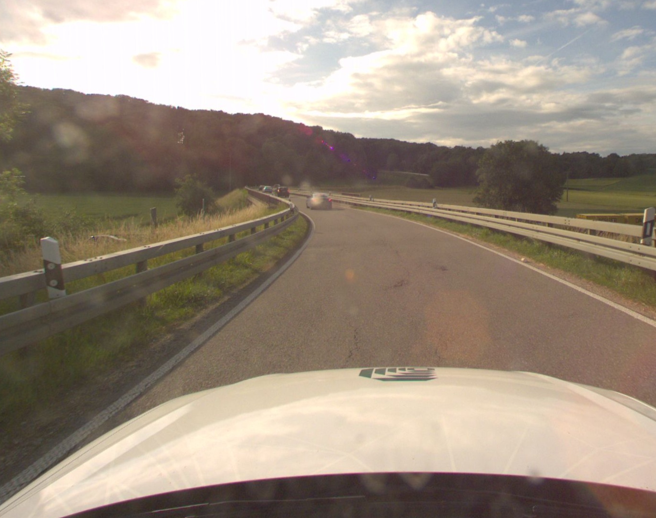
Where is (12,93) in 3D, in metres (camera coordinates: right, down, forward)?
(-7.18, -3.84, 11.40)

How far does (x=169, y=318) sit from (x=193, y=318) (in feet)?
0.97

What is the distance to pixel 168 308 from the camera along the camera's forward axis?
23.1 ft

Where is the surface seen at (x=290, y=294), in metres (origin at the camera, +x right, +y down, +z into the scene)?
(-0.53, 0.54, 7.67)

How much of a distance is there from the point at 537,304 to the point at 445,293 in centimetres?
140

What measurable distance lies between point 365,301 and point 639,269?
4.12 metres

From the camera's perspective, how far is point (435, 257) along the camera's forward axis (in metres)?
10.5

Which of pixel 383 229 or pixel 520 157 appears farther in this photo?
pixel 520 157

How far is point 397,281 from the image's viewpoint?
819cm

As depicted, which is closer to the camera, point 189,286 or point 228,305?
point 228,305

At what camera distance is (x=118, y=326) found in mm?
5949

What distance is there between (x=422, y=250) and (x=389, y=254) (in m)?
0.94

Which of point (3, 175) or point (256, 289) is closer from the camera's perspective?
point (256, 289)

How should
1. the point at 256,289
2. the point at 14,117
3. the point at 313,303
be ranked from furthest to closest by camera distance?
the point at 14,117
the point at 256,289
the point at 313,303

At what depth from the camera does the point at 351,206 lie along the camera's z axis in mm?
43844

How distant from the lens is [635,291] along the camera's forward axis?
5854mm

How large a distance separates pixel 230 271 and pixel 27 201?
21.5 feet

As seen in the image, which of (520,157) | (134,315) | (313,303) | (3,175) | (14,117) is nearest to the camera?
(134,315)

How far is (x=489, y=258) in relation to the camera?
10.0 metres

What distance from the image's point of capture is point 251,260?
11.2 metres

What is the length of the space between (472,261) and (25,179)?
11663mm

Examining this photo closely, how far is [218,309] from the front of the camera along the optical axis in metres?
7.10

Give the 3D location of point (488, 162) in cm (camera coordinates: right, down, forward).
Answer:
(1967, -1130, 5276)
